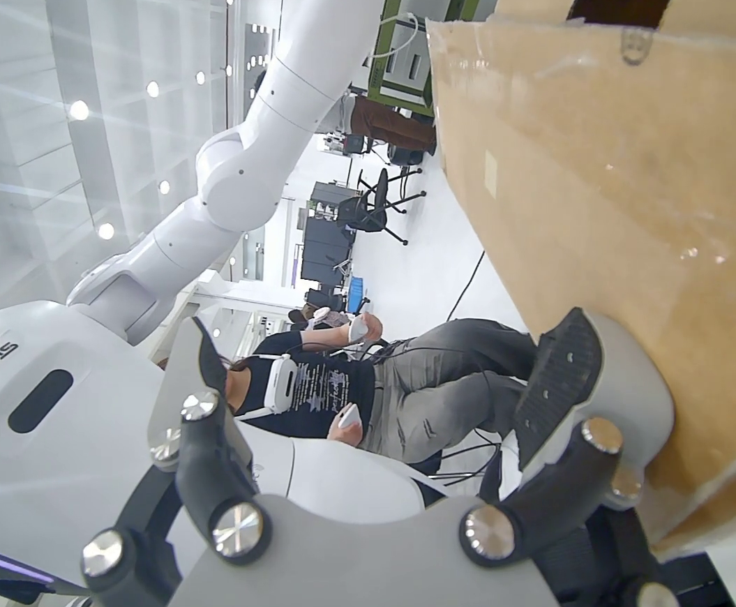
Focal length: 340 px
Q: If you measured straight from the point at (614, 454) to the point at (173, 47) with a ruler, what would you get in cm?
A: 663.1
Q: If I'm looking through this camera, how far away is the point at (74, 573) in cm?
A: 28.2
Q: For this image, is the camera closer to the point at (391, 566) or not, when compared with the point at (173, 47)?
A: Yes
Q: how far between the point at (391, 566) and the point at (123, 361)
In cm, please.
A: 43.3
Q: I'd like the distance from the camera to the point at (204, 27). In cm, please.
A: 511.5
